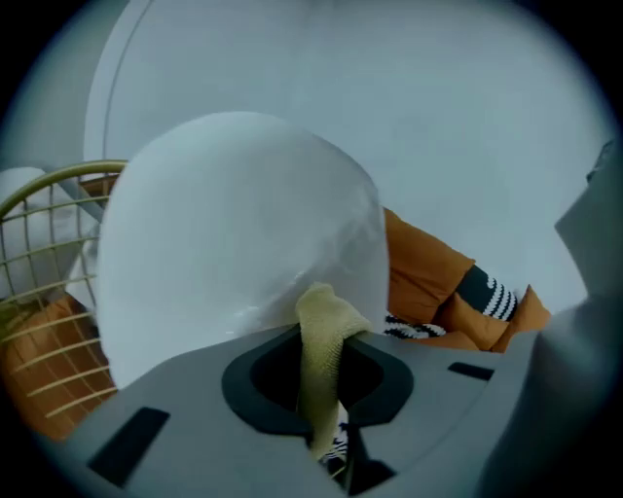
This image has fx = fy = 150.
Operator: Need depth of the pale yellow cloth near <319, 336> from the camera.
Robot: approx. 80 millimeters
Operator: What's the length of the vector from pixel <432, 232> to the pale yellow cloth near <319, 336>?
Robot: approx. 748 millimeters
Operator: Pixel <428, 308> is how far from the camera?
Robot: approx. 444 millimeters
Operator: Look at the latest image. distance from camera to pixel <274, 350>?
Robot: approx. 67 millimeters
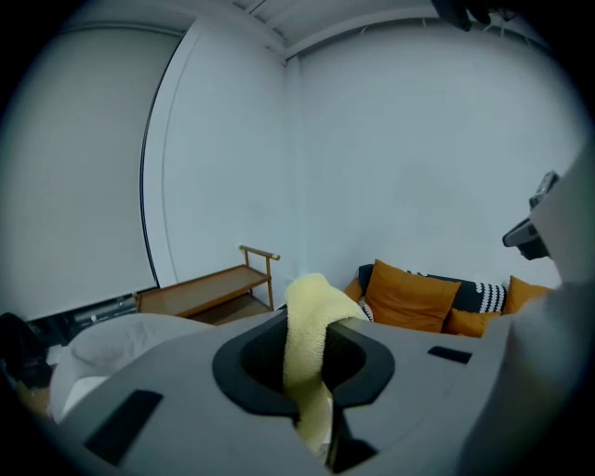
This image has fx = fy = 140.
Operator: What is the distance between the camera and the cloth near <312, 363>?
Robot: approx. 74 millimeters
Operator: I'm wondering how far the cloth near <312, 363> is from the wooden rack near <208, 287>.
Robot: approx. 728 millimeters
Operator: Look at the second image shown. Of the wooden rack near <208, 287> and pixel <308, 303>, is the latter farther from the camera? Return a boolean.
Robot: false
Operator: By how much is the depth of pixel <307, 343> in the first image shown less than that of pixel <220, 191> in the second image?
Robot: 695 millimeters
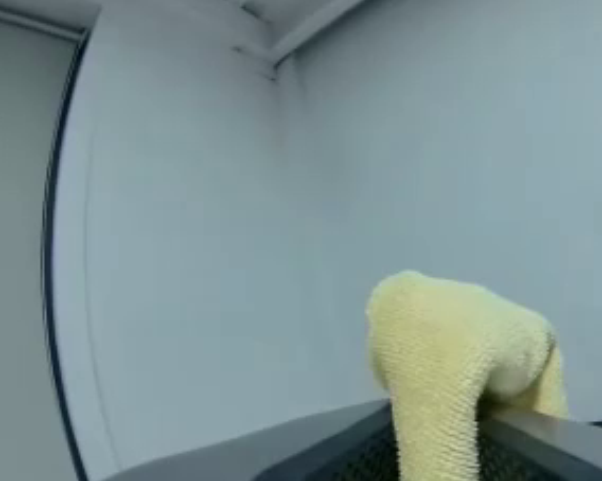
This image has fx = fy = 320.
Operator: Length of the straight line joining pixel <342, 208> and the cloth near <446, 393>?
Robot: approx. 1494 millimeters
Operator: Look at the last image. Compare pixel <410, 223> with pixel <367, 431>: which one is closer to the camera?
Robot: pixel <367, 431>
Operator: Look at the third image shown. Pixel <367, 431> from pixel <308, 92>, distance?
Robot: approx. 1962 millimeters
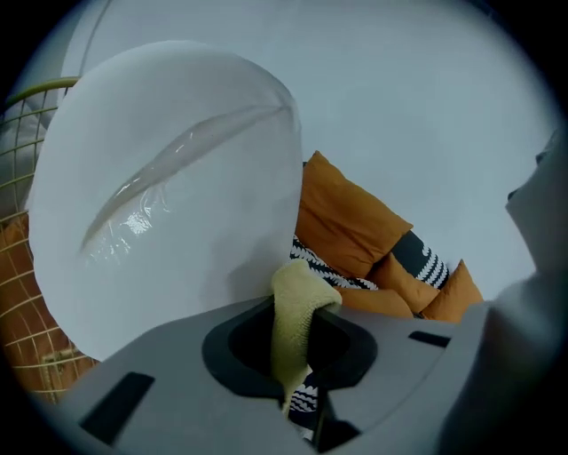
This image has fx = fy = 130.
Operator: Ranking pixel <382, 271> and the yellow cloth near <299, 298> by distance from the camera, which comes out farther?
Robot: pixel <382, 271>
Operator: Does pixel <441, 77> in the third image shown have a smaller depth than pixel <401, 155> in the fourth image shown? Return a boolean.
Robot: false
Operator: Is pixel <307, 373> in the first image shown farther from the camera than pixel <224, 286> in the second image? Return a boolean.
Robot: false
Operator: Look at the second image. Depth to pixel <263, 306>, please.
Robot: approx. 835 millimeters
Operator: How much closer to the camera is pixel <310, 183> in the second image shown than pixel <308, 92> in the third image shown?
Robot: 717 millimeters
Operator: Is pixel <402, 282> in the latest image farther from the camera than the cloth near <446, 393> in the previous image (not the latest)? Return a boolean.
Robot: true
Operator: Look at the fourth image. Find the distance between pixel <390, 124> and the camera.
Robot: approx. 432 millimeters
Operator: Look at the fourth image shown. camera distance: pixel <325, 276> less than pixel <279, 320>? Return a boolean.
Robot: false
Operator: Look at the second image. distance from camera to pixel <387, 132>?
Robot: approx. 685 millimeters
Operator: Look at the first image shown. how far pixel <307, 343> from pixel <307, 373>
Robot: approx. 22 millimeters
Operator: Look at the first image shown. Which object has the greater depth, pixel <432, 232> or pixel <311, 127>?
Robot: pixel <311, 127>
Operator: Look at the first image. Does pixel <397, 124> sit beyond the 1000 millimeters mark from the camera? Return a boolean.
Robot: false
